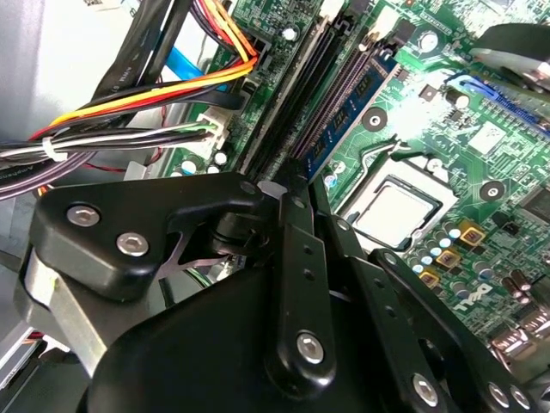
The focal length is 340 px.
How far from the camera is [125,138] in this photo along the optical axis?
0.412 feet

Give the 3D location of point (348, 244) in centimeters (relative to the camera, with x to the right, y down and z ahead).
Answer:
(2.6, 1.4, 12.0)

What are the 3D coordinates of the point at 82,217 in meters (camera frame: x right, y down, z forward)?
(-0.041, 0.003, 0.073)

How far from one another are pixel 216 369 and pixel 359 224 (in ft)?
0.461

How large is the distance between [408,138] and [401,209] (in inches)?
1.48

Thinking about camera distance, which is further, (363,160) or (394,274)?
(363,160)

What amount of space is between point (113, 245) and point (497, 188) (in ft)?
0.601

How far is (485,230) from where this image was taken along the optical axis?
18.9 centimetres

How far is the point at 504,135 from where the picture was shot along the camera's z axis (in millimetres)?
162

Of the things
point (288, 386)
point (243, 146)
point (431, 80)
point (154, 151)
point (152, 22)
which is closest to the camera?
point (288, 386)

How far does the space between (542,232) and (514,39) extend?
13.3 cm

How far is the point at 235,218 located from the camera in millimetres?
111

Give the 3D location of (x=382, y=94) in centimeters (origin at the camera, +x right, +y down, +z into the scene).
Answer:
(5.0, -5.1, 15.7)

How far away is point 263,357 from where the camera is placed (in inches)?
2.63

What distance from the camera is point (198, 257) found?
109 millimetres

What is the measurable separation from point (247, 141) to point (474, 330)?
19.8 cm

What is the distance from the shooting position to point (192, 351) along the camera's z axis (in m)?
0.062

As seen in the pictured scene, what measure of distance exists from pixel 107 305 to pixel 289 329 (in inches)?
1.49

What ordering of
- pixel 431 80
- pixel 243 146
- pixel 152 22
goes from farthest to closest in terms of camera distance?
pixel 243 146, pixel 431 80, pixel 152 22

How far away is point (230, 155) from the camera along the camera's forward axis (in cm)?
17.8

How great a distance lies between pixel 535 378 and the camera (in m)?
0.172

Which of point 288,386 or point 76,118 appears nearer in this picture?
point 288,386
